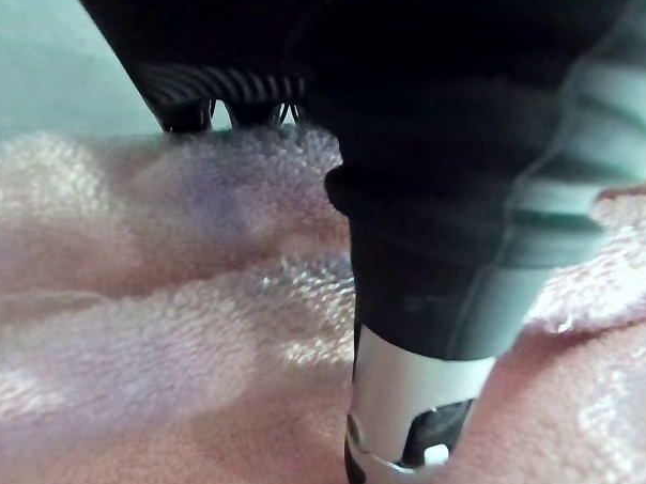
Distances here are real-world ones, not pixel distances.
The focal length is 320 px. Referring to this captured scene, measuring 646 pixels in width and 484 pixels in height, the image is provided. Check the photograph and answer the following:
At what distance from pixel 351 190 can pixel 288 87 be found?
0.04 m

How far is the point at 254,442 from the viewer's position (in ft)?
0.32

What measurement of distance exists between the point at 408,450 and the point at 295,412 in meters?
0.04

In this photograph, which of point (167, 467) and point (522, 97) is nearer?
point (522, 97)

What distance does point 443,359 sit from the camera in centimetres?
6.6

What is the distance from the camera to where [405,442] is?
7.2 cm

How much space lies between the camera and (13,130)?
123mm

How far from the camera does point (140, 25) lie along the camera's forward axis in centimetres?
7.0

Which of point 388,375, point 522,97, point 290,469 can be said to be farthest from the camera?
point 290,469

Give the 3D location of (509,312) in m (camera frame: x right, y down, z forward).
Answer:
(0.037, 0.014, 0.062)

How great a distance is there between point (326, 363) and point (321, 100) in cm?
7.2

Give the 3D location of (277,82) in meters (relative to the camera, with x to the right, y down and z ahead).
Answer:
(-0.011, -0.039, 0.080)

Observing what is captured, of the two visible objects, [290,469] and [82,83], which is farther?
[82,83]

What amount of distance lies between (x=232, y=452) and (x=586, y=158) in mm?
115

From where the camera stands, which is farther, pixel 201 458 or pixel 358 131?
pixel 201 458

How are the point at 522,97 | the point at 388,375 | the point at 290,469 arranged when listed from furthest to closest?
the point at 290,469 → the point at 388,375 → the point at 522,97

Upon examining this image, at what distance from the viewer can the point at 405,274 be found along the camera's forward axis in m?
0.06

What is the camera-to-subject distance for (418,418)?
0.07 m

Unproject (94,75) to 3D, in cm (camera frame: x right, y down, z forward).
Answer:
(-9.7, -7.1, 14.1)

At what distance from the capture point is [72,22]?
151 millimetres

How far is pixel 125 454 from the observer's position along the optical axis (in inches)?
3.85

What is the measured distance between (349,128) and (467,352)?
0.166ft

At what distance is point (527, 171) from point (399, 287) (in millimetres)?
29
